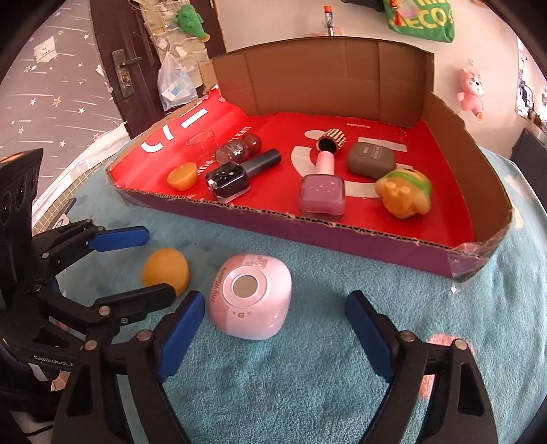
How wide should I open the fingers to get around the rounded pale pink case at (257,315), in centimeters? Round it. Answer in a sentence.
The width of the rounded pale pink case at (257,315) is 4 centimeters.
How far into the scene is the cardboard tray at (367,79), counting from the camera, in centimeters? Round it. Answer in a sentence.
The z-distance from the camera to the cardboard tray at (367,79) is 21 centimeters.
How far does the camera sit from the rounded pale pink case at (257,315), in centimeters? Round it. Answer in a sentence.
In this image, the depth of the rounded pale pink case at (257,315) is roughly 10 centimeters.
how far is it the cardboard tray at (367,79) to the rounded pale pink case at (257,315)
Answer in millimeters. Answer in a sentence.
The cardboard tray at (367,79) and the rounded pale pink case at (257,315) sit about 321 millimeters from each other.
